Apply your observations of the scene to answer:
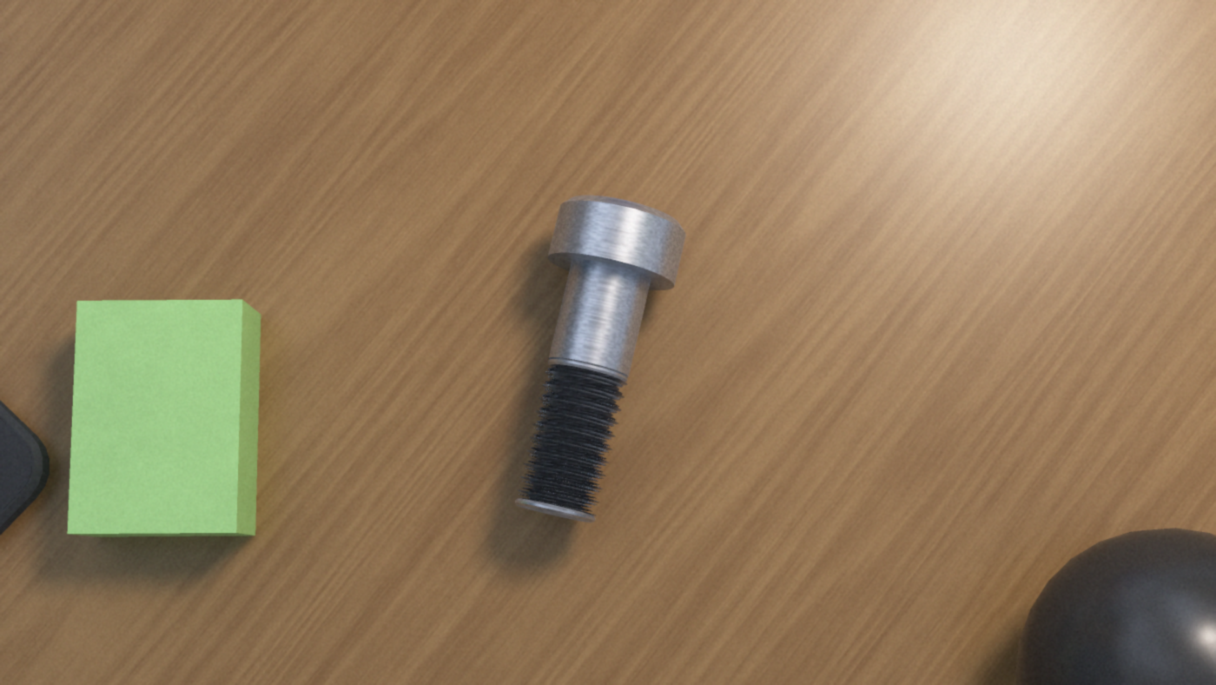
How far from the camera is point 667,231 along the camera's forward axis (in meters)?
0.38

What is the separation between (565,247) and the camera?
1.251 feet

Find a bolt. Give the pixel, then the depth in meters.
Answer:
[594,341], 0.379 meters

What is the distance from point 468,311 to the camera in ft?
1.33

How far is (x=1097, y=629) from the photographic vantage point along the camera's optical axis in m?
0.34

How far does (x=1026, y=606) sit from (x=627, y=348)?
11.5cm

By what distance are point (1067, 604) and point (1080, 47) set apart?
14.8 centimetres

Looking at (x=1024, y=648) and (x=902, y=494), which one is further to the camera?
(x=902, y=494)

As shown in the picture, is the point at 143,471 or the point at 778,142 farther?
the point at 778,142

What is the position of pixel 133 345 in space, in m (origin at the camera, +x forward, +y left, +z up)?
(0.383, 0.111, -0.001)

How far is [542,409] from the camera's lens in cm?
38.5

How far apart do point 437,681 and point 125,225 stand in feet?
0.45

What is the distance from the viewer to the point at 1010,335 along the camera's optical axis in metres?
0.41

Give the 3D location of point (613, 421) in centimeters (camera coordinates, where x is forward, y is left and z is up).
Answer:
(38.3, -0.1, -1.8)

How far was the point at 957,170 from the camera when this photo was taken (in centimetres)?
41.1

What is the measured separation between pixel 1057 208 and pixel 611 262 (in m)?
0.12

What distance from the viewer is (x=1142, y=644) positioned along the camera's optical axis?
0.33m
